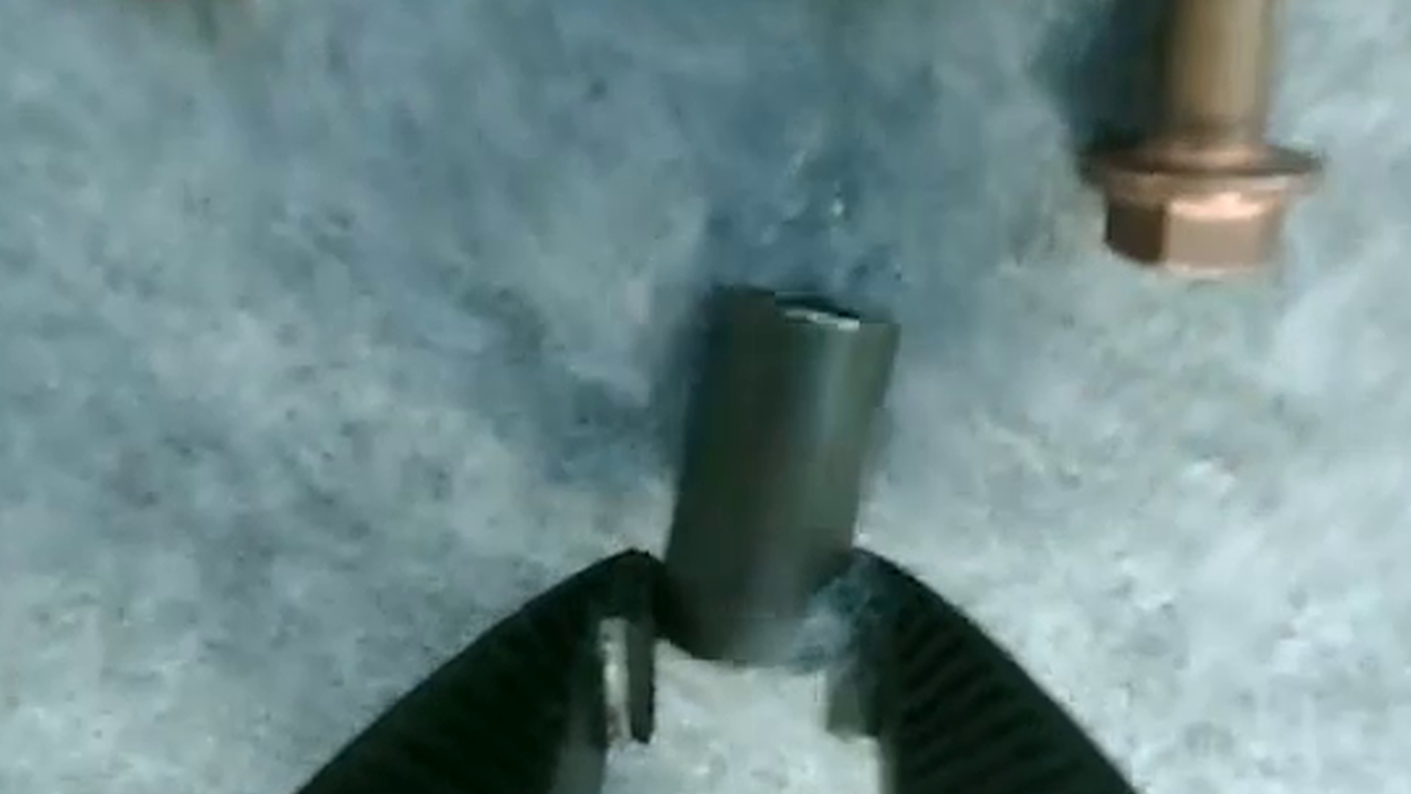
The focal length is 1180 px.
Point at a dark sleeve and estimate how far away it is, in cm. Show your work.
Pixel: (784, 469)
Opposite edges: (681, 461), (859, 497)
Span in the image = √((859 - 681)² + (497 - 461)²) = 182 px
True span ≈ 1.8 cm
Distance from the camera = focal length · true span / span in the image = 1180 · 1.8 / 182 = 11.7 cm
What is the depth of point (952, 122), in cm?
11.3
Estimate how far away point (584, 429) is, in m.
0.13
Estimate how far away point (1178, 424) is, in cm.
12.6
